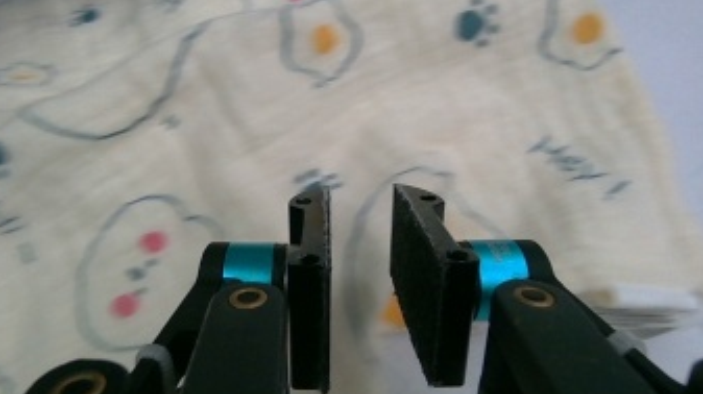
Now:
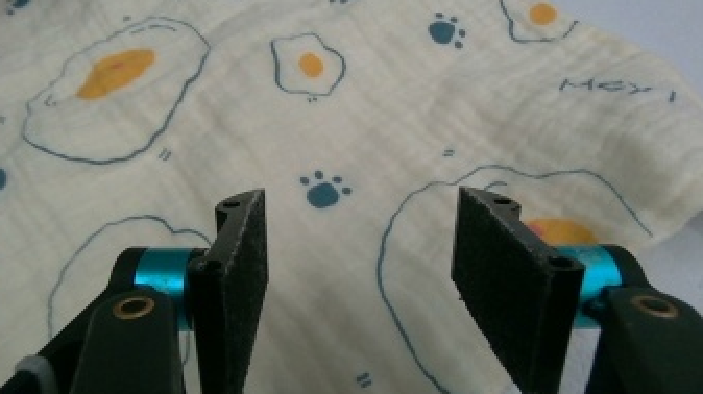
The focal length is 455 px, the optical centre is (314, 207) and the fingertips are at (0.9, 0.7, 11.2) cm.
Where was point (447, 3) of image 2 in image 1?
out of view
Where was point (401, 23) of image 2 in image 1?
[432, 4]
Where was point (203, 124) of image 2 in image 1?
[205, 96]
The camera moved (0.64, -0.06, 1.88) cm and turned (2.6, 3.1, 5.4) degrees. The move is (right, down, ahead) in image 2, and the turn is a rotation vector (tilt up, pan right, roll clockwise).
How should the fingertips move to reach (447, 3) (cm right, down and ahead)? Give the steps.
Same point in image 1: out of view, so can't triangulate
Depth ~ 18.8 cm
Right of the camera = (x - centre x) * depth / focal length = (447 - 314) * 18.8 / 455 = 5.5 cm
Down from the camera = (y - centre y) * depth / focal length = (3 - 207) * 18.8 / 455 = -8.4 cm
From the fingertips = (right, down, depth) - fingertips = (5.5, -8.4, 18.8) - (0.9, 0.7, 11.2) = (4.6, -9.1, 7.6) cm
Would closing now pinch that exact spot? no
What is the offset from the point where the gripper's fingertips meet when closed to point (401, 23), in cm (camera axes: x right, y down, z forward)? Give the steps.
Same point in image 1: (432, 4)
Lens distortion: too large to triangulate
Depth ~ 18.5 cm
Right of the camera = (x - centre x) * depth / focal length = (401 - 314) * 18.5 / 455 = 3.5 cm
Down from the camera = (y - centre y) * depth / focal length = (23 - 207) * 18.5 / 455 = -7.5 cm
From the fingertips = (right, down, depth) - fingertips = (3.5, -7.5, 18.5) - (0.9, 0.7, 11.2) = (2.6, -8.2, 7.3) cm
Would closing now pinch that exact spot? no
